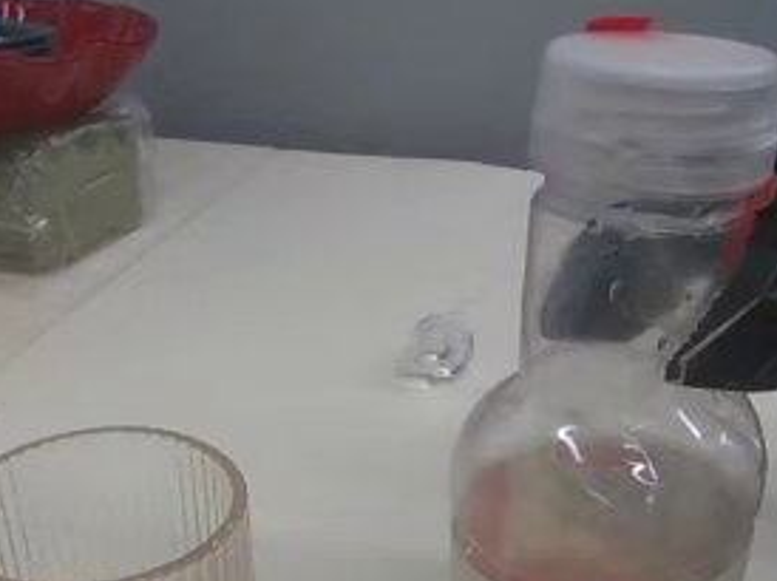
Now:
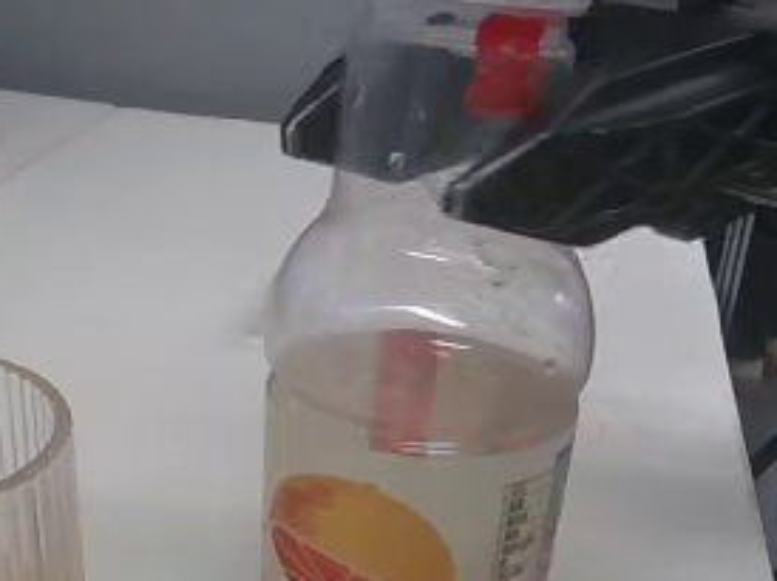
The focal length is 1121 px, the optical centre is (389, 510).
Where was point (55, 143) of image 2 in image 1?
[223, 190]
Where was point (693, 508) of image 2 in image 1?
out of view
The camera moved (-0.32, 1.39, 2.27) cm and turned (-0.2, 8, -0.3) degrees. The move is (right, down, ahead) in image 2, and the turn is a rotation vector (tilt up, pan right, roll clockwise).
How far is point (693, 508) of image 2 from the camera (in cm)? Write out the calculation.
Same point in image 1: out of view, so can't triangulate
Depth by eye ≈ 39.8 cm
